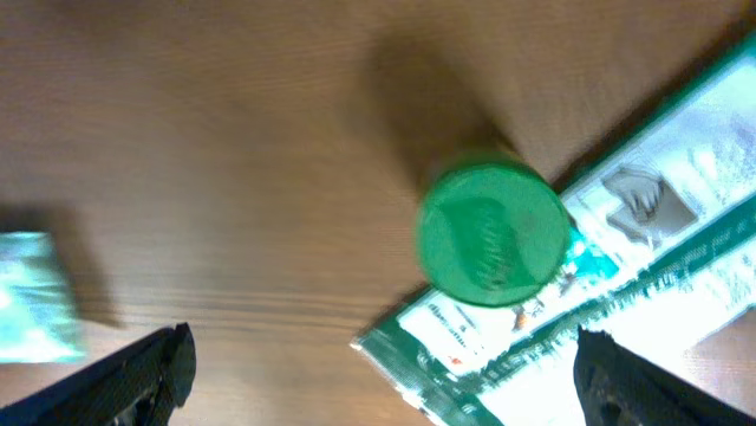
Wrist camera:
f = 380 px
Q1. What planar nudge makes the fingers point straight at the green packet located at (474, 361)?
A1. Right: 69 millimetres; down: 135 millimetres.

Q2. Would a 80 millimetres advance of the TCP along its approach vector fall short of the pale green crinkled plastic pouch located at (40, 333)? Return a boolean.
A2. True

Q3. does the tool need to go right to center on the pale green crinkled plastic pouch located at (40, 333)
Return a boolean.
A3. False

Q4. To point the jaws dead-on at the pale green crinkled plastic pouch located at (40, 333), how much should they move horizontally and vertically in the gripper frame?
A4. Left: 275 millimetres; down: 149 millimetres.

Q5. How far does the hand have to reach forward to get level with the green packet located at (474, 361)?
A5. 128 millimetres.

